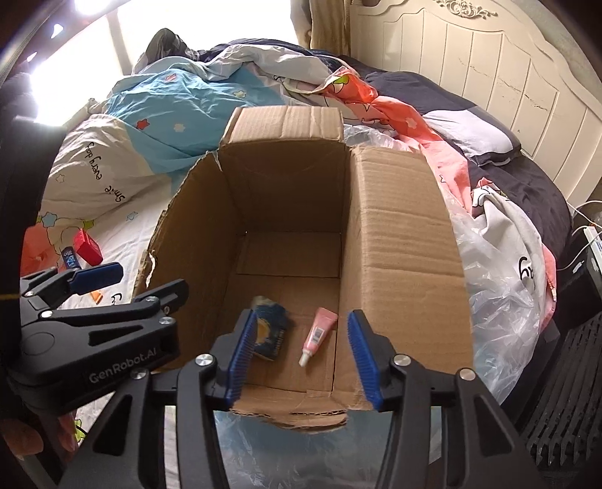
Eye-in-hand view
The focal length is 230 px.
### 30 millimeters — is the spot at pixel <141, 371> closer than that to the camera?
No.

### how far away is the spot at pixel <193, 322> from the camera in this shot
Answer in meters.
Approx. 0.229 meters.

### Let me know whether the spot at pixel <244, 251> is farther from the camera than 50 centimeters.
No.

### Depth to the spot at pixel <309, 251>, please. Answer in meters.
Approx. 0.335 meters.

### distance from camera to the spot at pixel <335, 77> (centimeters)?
Approx. 39.1 centimeters.

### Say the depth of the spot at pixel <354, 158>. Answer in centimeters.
Approx. 21.1 centimeters.

